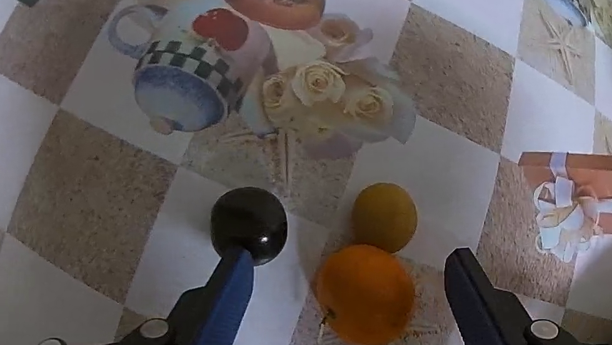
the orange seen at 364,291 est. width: 3 centimetres
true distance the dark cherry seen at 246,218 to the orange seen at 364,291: 5 centimetres
